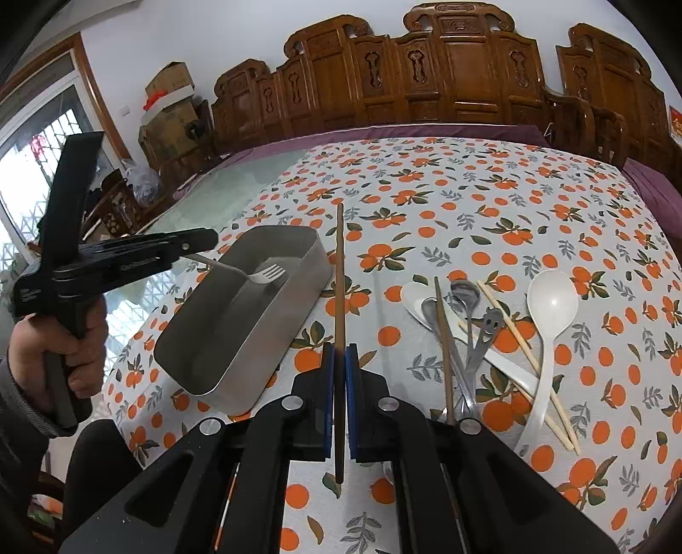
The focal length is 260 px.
<question>Camera-wise, pixel <180, 249> or pixel <160, 226>, which is closer?</question>
<answer>pixel <180, 249></answer>
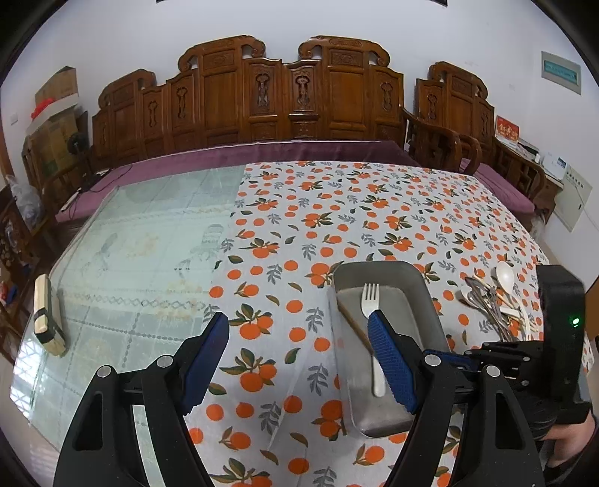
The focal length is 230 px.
<question>Camera-wise, pixel <444, 83> or pixel <474, 214>, which is closer?</question>
<answer>pixel <474, 214></answer>
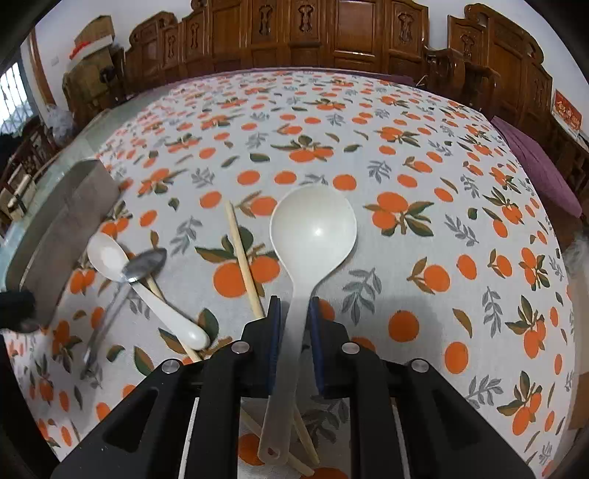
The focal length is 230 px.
<question>Camera-wise, pixel <150, 308> or pixel <144, 225>, which is closer?</question>
<answer>pixel <150, 308></answer>
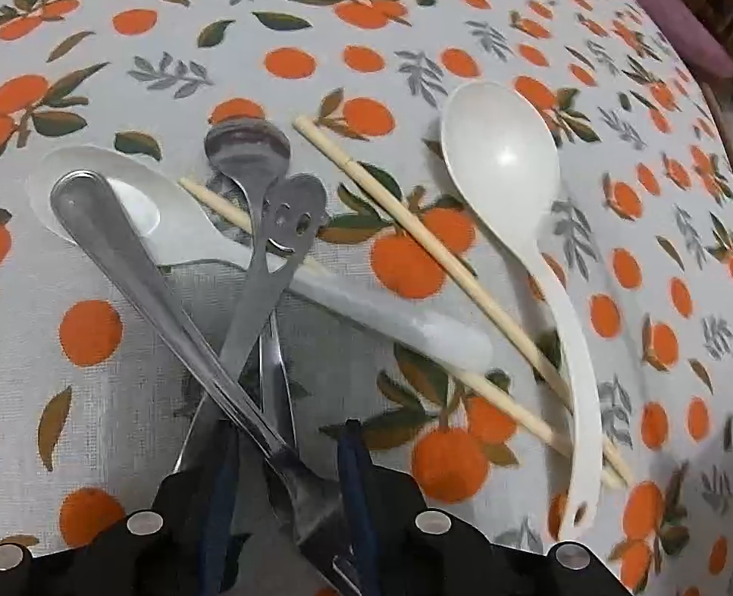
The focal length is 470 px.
<question>Camera-wise, pixel <296, 126> or pixel <218, 427>, which is closer?</question>
<answer>pixel <218, 427></answer>
